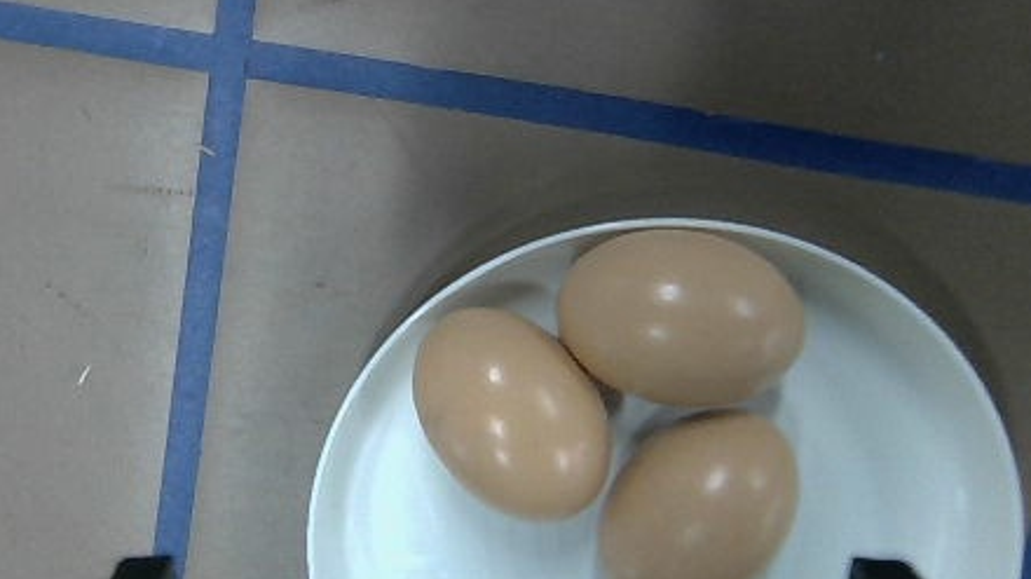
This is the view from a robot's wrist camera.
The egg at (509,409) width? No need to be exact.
4 centimetres
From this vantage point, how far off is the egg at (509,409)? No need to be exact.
25 centimetres
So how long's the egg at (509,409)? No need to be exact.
6 centimetres
